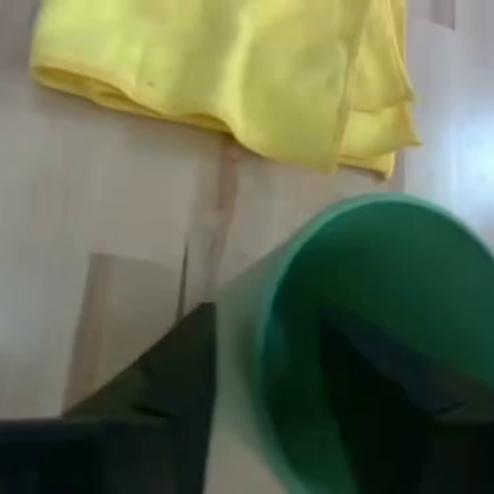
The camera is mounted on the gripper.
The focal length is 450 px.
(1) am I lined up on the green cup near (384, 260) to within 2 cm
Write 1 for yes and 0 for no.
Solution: 0
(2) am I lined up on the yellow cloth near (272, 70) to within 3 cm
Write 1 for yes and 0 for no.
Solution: 0
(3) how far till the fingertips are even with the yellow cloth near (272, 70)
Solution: 169 mm along the approach axis.
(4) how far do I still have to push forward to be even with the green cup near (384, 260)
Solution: Roughly 40 mm.
